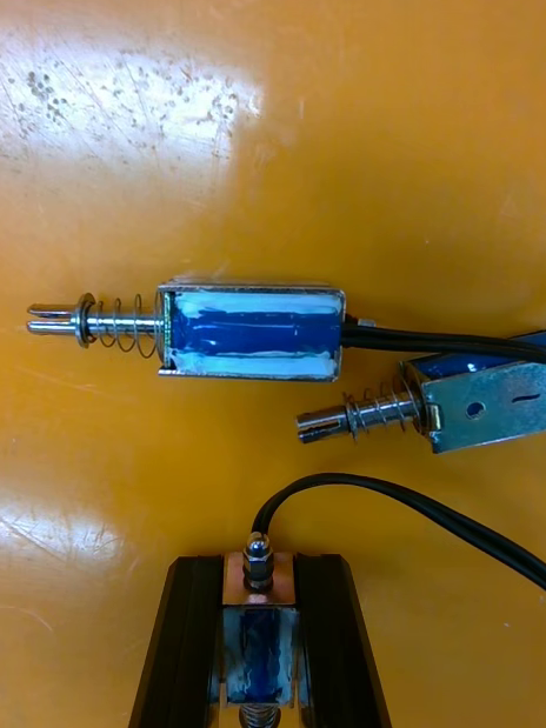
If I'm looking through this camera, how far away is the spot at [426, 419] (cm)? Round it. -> Somewhere near 8 cm.
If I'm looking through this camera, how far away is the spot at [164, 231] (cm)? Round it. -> Somewhere near 8 cm.
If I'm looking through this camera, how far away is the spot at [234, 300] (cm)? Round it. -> Somewhere near 7 cm.
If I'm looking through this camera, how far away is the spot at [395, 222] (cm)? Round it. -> Somewhere near 8 cm.
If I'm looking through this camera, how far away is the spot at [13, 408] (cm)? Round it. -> Somewhere near 9 cm.
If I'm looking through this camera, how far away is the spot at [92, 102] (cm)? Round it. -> Somewhere near 8 cm.
